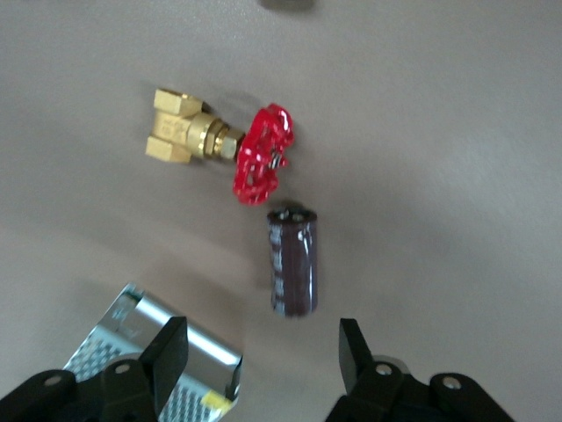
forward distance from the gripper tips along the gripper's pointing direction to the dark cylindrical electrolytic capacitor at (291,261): 3 centimeters
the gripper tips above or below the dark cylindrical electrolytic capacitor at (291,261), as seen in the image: below
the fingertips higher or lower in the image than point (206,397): higher
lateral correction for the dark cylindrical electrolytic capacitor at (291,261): right
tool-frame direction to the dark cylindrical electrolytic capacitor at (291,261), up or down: up
